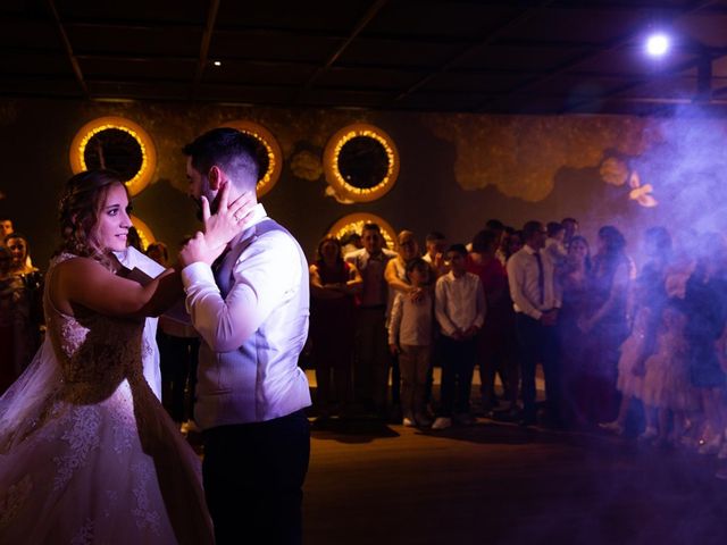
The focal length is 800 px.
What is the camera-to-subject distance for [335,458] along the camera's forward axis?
5.25 meters

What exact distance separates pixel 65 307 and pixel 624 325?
4642 mm

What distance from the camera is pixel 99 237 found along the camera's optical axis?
8.09ft

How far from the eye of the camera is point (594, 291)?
20.1 feet

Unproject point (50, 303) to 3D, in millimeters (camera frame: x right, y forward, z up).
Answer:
(-945, 2414, -94)

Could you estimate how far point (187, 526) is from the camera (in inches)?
93.3

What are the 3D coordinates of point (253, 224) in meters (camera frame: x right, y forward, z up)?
(-0.27, 2.00, 0.12)

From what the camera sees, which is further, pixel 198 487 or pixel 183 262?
pixel 198 487

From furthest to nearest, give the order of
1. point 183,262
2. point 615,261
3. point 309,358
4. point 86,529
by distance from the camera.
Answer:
point 309,358 > point 615,261 > point 86,529 > point 183,262

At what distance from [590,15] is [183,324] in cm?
556

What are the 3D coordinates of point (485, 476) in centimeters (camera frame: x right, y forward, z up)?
(73, 477, -122)

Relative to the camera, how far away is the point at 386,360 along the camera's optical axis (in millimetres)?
6809

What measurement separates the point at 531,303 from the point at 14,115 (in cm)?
695

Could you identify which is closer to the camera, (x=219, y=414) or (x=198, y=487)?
(x=219, y=414)

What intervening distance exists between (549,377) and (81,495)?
182 inches

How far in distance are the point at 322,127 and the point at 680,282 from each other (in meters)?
6.04

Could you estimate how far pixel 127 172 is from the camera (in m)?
9.91

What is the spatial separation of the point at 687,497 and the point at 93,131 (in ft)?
26.7

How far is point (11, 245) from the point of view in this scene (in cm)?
641

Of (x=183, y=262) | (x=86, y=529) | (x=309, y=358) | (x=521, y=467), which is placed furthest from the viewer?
(x=309, y=358)

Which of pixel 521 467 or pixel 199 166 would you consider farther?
pixel 521 467

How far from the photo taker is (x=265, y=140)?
10.2 meters

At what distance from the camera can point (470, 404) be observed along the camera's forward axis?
7.39 m
